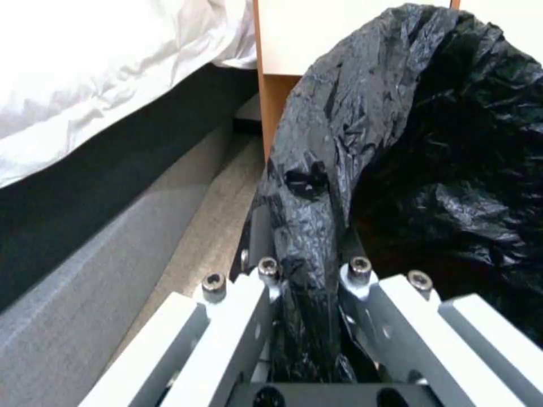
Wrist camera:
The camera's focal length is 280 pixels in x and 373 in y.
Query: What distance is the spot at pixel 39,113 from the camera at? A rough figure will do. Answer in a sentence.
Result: Along the camera's viewing axis, the spot at pixel 39,113 is 0.31 m out.
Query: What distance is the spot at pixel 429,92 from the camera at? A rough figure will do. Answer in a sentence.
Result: Along the camera's viewing axis, the spot at pixel 429,92 is 0.16 m out.
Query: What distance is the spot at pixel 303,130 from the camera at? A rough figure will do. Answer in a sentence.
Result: Along the camera's viewing axis, the spot at pixel 303,130 is 0.12 m out.
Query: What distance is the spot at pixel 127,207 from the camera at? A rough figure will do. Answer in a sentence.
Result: Along the camera's viewing axis, the spot at pixel 127,207 is 0.49 m out.
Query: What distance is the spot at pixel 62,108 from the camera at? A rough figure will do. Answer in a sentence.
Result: Along the camera's viewing axis, the spot at pixel 62,108 is 0.33 m out.
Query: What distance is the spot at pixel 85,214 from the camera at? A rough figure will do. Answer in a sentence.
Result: Along the camera's viewing axis, the spot at pixel 85,214 is 0.41 m out.
